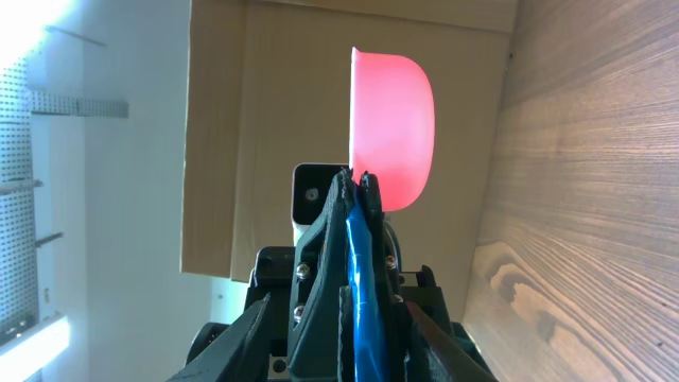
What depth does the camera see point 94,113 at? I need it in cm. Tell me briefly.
Somewhere near 212.0 centimeters.
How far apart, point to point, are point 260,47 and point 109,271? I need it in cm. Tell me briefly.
218.6 centimeters
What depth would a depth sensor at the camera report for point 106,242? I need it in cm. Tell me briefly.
Maybe 225.9 centimeters.
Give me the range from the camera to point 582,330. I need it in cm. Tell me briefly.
Point 582,330 sits about 42.4 centimeters away.
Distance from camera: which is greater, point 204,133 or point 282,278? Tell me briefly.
That's point 204,133.
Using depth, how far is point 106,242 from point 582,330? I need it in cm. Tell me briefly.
Approximately 259.5 centimeters.
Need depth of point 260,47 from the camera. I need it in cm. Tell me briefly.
79.2 centimeters from the camera.
